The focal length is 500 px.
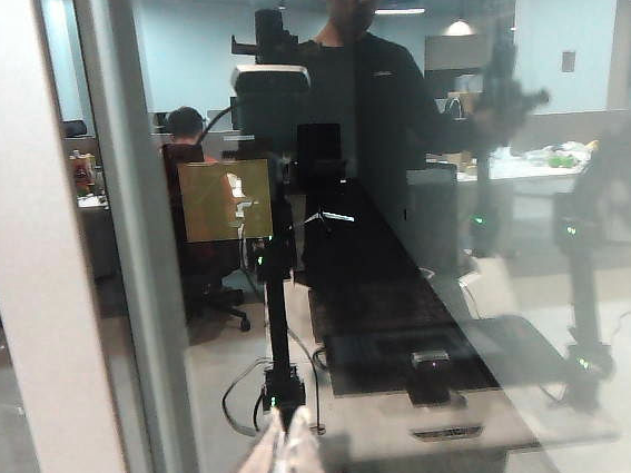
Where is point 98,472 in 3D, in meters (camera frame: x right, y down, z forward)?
(-0.097, 0.106, 0.233)

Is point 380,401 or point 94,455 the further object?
point 380,401

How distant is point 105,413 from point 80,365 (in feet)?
0.08

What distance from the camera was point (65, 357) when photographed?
217 millimetres

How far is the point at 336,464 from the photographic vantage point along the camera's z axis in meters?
0.95

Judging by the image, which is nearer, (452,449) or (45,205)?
(45,205)

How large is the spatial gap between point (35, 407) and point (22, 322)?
0.04 metres

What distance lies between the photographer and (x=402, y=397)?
111.0cm

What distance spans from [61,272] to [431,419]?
0.97m

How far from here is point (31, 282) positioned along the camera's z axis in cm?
20.8

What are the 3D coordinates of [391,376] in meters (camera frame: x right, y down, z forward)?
(0.171, 0.318, 1.141)

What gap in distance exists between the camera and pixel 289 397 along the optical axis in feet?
3.22

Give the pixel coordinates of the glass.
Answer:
(437, 186)

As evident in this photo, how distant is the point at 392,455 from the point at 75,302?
87.4cm

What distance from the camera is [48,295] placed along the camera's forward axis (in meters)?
0.21

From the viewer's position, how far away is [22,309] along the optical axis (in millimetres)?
209

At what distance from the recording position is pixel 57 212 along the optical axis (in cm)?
20.4

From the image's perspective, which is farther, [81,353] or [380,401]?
[380,401]
